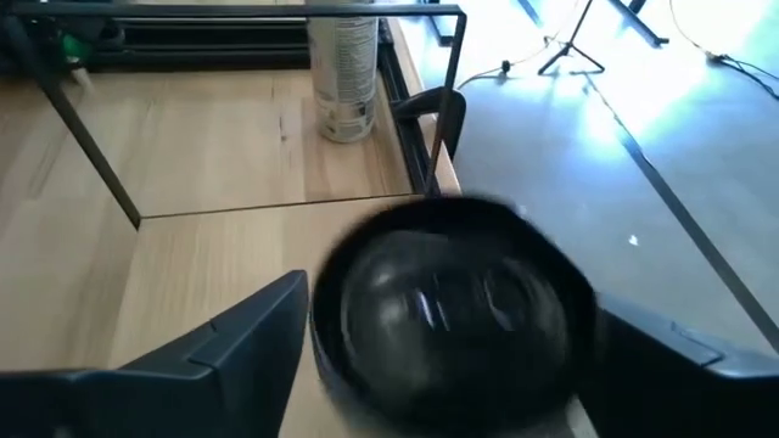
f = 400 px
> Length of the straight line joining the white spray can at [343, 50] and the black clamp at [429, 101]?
111 millimeters.
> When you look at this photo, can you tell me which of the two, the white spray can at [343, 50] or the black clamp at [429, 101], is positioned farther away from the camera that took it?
The black clamp.
